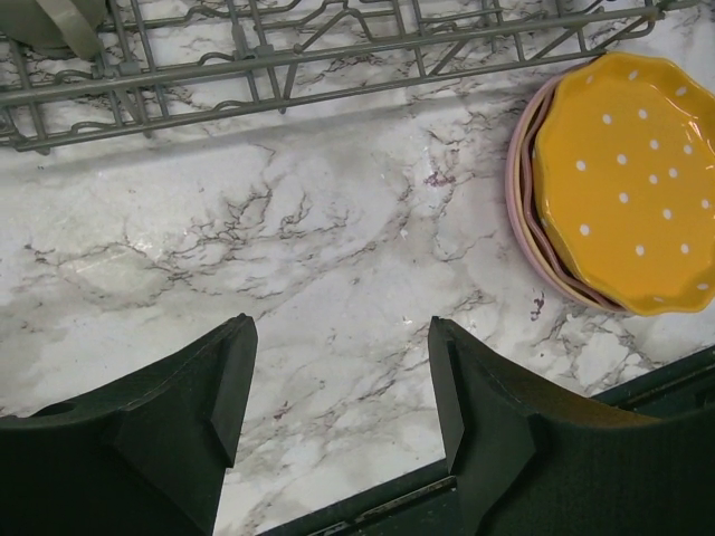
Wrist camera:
> Which half of the picture would contain the orange white-dotted plate at <623, 159>, right or left, after a flip that keeps the left and right edges where they are?
Right.
> Would the rack at <182, 61> mostly fit inside a crop of the image's left half?
Yes.
> Would the rack at <182, 61> have to move rightward in the picture to reach its centre?
Yes.
